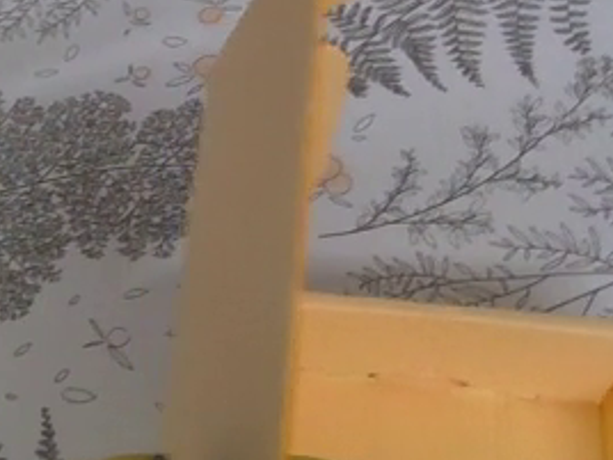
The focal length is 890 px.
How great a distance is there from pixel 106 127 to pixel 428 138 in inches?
4.35

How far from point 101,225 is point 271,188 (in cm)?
20.5

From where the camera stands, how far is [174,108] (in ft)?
1.015

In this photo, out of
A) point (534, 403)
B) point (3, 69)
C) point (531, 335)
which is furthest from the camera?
point (3, 69)

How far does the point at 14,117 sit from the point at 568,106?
0.627ft

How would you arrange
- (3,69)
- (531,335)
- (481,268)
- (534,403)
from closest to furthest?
(531,335), (534,403), (481,268), (3,69)

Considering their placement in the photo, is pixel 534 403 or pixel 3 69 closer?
pixel 534 403

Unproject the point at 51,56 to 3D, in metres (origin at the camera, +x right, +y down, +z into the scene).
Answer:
(-0.095, -0.065, 0.321)

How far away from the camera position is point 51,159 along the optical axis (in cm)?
30.0

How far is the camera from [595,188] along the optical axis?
0.292m

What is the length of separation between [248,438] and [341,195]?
20.7 cm

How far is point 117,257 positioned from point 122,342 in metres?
0.029

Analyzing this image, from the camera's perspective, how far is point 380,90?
31.2cm

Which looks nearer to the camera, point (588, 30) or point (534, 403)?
point (534, 403)

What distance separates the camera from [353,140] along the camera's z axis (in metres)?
0.302

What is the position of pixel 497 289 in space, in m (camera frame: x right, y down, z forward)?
(0.056, 0.017, 0.276)

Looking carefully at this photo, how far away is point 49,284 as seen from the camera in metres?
0.278

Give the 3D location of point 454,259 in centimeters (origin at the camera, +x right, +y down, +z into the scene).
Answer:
(4.4, 0.9, 28.1)

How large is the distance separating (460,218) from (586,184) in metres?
0.042

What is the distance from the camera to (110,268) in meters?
0.280

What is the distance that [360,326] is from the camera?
9.59 inches

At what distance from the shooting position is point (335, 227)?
28.7cm
